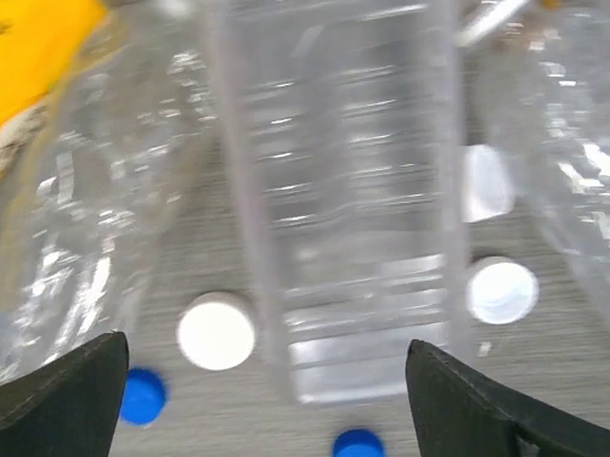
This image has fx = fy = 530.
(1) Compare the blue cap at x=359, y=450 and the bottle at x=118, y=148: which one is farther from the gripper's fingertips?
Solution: blue cap
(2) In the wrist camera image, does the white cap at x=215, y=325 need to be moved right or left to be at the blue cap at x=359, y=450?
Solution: right
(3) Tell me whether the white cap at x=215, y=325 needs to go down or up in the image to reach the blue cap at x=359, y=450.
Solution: down
